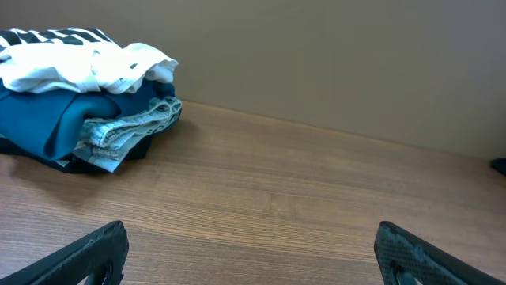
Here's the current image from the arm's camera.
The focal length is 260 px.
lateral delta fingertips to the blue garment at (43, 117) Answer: Just about 21.6 cm left.
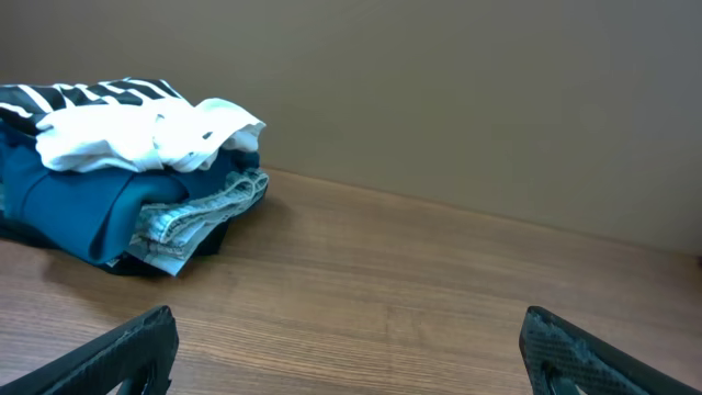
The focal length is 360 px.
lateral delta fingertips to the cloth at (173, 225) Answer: Just about 16.9 cm left.
